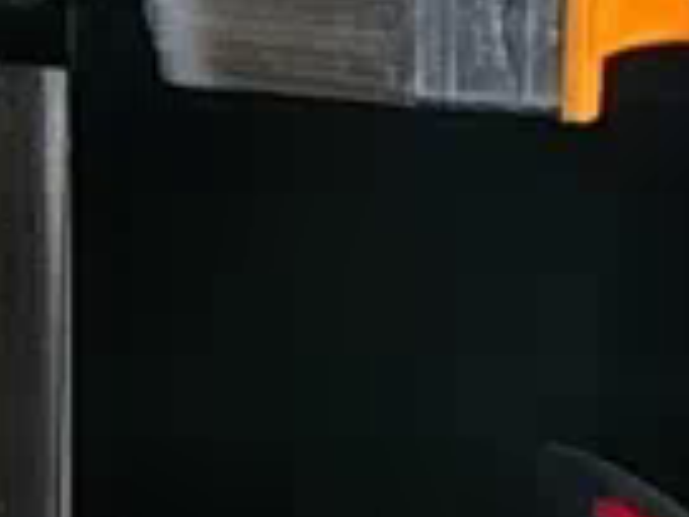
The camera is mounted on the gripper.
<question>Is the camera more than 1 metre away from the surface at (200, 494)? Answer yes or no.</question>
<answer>No</answer>
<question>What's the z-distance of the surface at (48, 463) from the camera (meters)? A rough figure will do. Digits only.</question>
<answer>0.44</answer>
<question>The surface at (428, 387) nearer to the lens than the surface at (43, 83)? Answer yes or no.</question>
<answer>Yes</answer>
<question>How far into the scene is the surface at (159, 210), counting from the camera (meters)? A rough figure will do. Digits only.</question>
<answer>0.40</answer>
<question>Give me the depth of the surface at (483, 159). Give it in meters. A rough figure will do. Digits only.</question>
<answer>0.36</answer>
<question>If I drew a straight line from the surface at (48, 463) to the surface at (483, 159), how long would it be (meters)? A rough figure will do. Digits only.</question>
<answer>0.20</answer>
